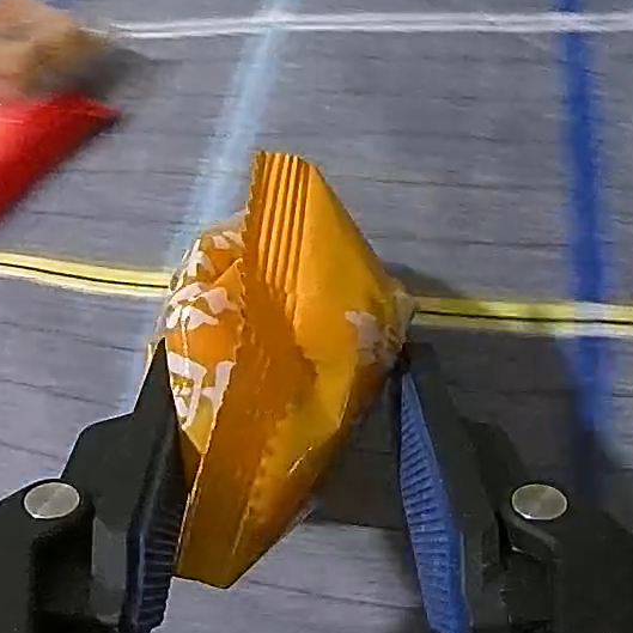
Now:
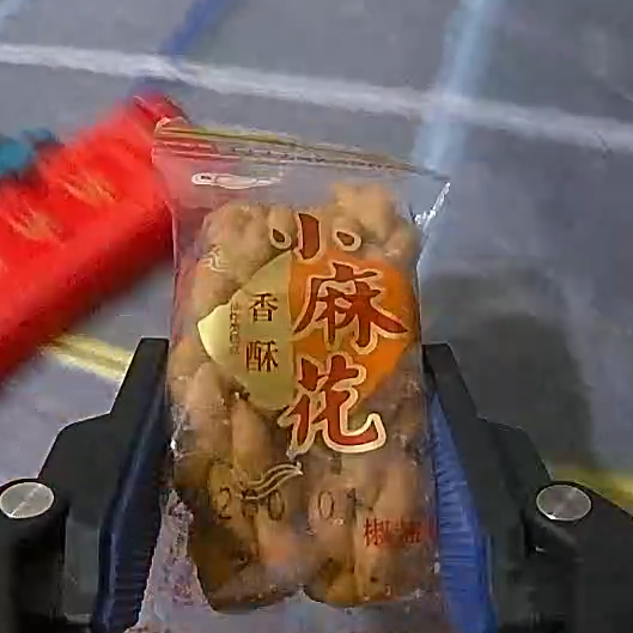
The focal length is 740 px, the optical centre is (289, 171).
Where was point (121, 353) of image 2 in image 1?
[7, 257]
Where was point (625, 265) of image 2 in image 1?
[424, 122]
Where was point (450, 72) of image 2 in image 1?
out of view
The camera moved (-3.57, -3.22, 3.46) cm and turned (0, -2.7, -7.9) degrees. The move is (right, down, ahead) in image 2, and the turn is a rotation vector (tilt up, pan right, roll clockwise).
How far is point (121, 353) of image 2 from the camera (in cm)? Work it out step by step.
Same point in image 1: (7, 257)
Lens distortion: too large to triangulate
Estimated depth ≈ 18.5 cm
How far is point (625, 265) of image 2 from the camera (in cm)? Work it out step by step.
Same point in image 1: (424, 122)
Lens distortion: too large to triangulate
Estimated depth ≈ 17.6 cm
